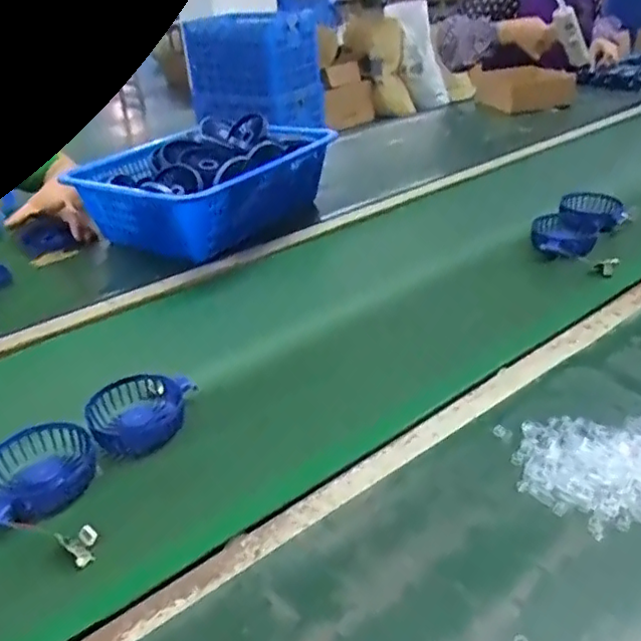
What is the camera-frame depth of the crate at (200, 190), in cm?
97.9
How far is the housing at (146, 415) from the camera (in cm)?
60.5
